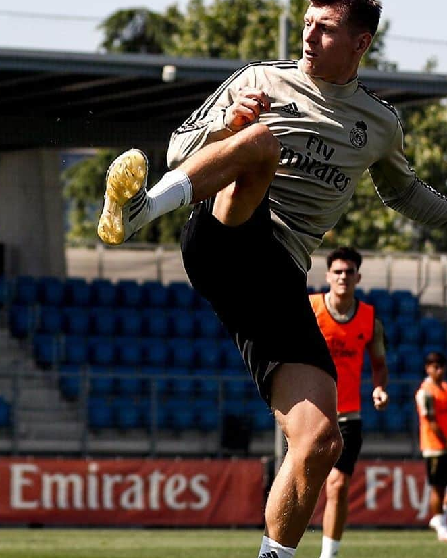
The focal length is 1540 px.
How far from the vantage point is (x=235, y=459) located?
72.1ft

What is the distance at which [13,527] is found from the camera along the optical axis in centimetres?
2145

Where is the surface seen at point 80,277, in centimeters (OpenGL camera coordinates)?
(-265, 3, -2851)

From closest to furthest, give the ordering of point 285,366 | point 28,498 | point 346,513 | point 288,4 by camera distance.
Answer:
point 285,366
point 346,513
point 28,498
point 288,4

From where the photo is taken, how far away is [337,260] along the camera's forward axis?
36.9 ft

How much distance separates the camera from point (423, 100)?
89.4 ft

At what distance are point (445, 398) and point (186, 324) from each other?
9.53 metres

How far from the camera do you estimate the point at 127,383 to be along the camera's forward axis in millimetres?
22724

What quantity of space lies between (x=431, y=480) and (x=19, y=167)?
13.4 m

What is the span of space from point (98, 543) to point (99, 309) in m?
10.5

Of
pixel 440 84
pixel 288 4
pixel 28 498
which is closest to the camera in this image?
pixel 28 498

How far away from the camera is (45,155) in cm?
2913

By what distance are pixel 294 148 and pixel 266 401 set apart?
3.12 feet

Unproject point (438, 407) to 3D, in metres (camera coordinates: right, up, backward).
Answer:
(2.56, -1.53, -18.42)

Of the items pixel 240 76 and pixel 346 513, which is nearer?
pixel 240 76

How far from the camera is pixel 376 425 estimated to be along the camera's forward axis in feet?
78.0

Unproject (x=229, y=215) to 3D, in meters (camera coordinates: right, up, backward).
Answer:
(0.02, 0.22, -5.31)

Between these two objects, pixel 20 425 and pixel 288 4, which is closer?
pixel 20 425

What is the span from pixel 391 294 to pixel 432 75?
3995 millimetres

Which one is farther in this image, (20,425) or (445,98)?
(445,98)

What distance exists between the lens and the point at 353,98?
583 cm

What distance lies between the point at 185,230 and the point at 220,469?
16.3 meters

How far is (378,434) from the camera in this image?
2360 centimetres
